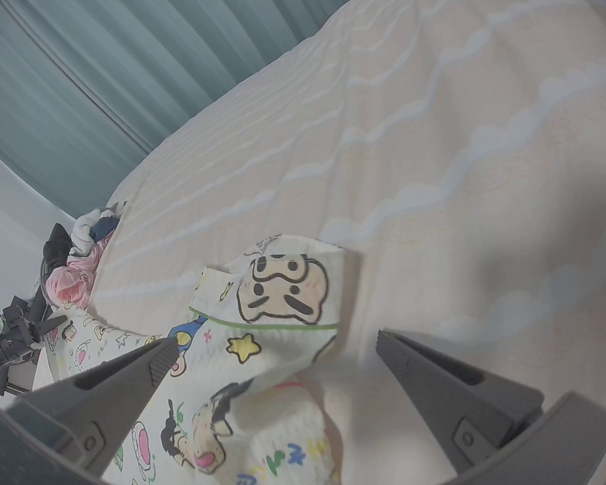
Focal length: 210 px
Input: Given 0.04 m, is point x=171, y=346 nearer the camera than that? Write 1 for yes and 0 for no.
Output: 0
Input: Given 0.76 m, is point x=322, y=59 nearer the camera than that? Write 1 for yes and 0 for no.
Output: 1
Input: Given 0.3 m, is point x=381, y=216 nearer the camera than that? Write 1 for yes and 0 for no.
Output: 1
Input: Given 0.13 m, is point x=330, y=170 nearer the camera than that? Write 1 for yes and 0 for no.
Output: 0
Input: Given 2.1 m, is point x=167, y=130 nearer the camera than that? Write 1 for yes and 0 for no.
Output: 1
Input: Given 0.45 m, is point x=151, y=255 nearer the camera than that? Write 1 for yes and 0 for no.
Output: 1
